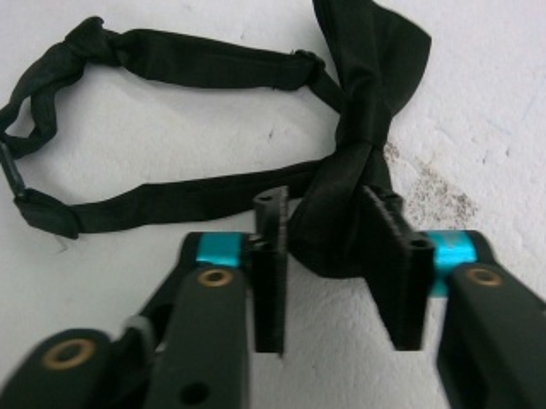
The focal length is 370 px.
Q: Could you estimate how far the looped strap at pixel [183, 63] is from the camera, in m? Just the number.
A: 0.127
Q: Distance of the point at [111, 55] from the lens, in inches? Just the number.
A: 5.0
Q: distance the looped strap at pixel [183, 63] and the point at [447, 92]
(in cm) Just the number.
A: 10.0
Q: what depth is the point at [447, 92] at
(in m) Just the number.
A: 0.142
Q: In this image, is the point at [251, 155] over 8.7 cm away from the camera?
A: yes
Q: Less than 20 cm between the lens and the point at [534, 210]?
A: yes
